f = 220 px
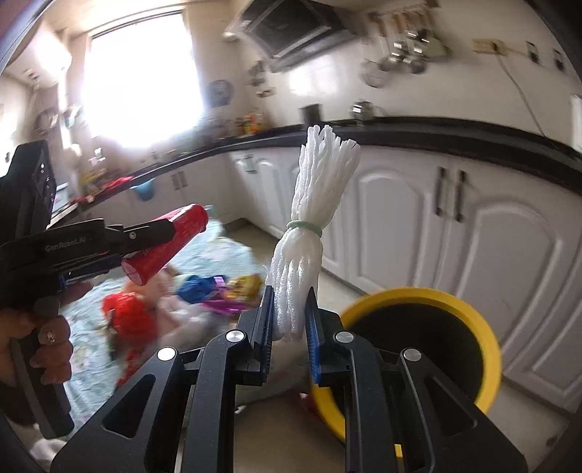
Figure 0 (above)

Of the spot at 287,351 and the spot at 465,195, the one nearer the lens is the spot at 287,351.
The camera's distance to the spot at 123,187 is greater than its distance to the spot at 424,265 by 27 inches.
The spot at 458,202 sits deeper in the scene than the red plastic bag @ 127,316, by 7 inches.
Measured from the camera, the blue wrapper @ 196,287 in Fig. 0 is 12 inches away.
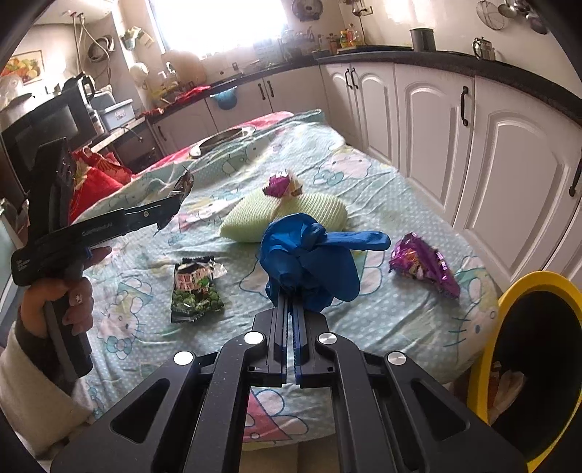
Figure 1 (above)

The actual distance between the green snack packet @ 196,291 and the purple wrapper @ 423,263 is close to 8 inches.
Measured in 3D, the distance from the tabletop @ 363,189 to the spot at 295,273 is 8 inches.
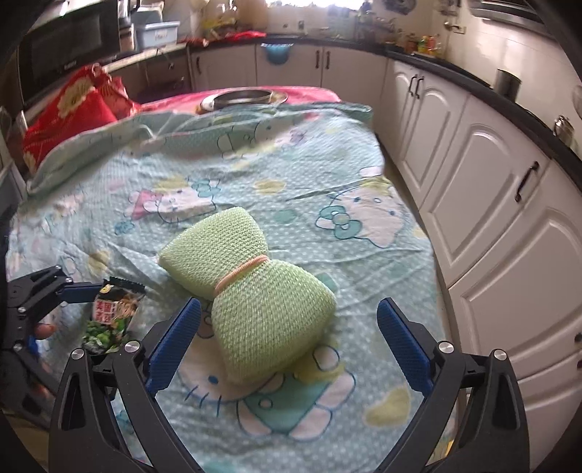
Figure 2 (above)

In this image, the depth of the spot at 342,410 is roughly 4 inches.
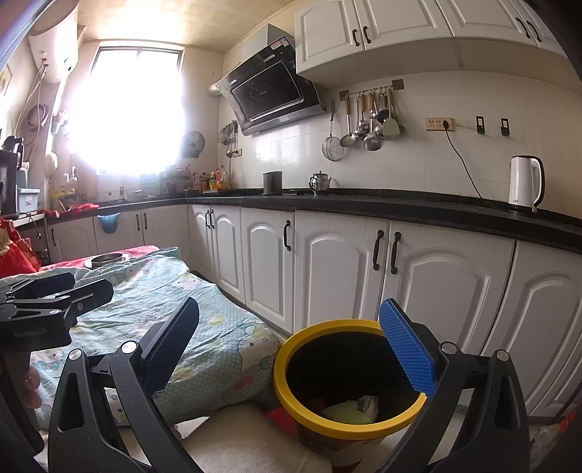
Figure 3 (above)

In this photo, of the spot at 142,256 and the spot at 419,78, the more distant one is the spot at 419,78.
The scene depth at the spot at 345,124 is 49 inches.
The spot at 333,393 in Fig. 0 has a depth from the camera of 9 inches.
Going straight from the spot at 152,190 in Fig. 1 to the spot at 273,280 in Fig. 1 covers 18 inches.
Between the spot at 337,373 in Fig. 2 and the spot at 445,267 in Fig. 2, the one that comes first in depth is the spot at 337,373 in Fig. 2.
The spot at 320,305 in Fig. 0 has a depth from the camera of 41 inches.
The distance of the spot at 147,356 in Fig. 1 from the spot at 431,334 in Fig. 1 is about 10 inches.
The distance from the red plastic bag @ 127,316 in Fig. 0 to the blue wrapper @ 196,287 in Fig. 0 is 5 inches.
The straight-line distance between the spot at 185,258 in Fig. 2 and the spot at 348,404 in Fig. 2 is 6 inches.
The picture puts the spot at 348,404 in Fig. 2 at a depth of 5 inches.
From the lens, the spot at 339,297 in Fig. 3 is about 31 inches away.
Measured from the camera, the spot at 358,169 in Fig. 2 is 10 inches away.
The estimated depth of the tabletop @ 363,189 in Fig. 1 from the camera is 10 inches.
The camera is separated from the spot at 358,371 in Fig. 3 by 17 inches.
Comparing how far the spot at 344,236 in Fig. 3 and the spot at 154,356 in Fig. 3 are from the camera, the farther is the spot at 344,236 in Fig. 3.
